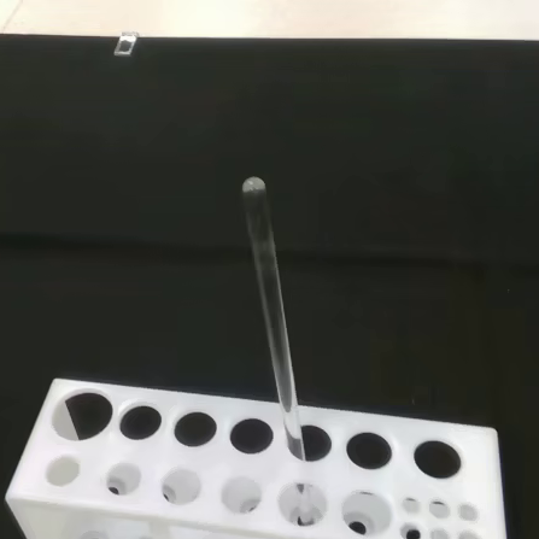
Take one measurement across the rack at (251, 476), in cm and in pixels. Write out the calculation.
True span ≈ 22.9 cm
Edges: (12, 478), (501, 478)
Apparent span = 501 - 12 = 489 px
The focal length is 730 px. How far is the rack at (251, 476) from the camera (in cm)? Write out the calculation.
Depth = focal length * true span / apparent span = 730 * 22.9 / 489 = 34.2 cm
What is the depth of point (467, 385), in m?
0.481
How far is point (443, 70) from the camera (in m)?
0.742
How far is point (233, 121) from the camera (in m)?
0.704
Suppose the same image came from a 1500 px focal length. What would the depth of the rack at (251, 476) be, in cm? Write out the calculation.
Depth = focal length * true span / apparent span = 1500 * 22.9 / 489 = 70.2 cm
